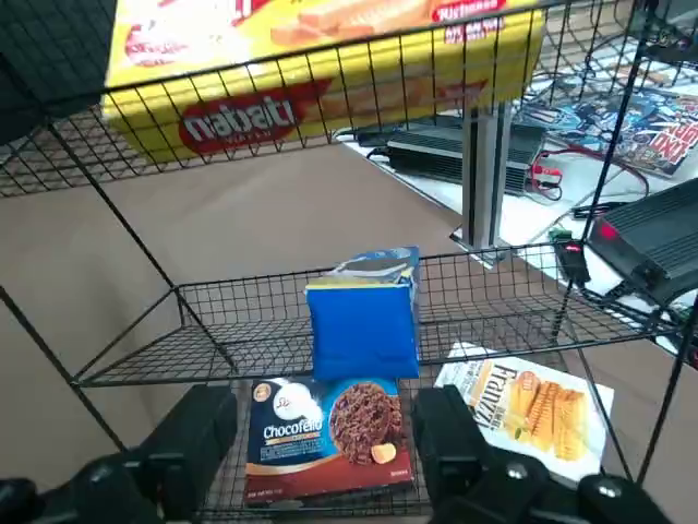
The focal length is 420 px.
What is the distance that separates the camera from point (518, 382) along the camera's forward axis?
42.0 cm

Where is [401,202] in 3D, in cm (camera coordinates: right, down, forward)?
(8.4, -10.8, 71.6)

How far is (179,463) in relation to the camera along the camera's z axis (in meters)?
0.10

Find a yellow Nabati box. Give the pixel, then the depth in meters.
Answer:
(328, 82), 0.181 meters

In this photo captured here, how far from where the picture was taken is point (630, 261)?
1.691 feet

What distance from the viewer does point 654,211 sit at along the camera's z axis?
536 millimetres

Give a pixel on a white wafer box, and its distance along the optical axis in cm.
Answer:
(534, 409), 39.7 cm

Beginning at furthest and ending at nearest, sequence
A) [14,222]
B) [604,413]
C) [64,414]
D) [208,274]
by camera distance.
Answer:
[14,222] > [208,274] > [64,414] > [604,413]

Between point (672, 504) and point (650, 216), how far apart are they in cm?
33.1

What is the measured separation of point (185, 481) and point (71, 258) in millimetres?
830

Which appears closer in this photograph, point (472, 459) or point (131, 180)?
point (472, 459)

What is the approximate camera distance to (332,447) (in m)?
0.40

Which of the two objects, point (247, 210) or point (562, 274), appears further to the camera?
point (247, 210)

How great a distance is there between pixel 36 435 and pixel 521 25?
0.67 metres

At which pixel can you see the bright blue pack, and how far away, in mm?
(365, 333), 226 mm

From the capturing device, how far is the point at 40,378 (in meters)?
0.60

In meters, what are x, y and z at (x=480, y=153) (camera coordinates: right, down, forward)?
(0.148, -0.131, 0.488)

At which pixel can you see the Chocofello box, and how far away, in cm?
[328,438], 40.3 cm

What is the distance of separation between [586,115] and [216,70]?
2.584ft

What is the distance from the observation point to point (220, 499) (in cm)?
43.8

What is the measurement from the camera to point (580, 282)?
1.783 ft
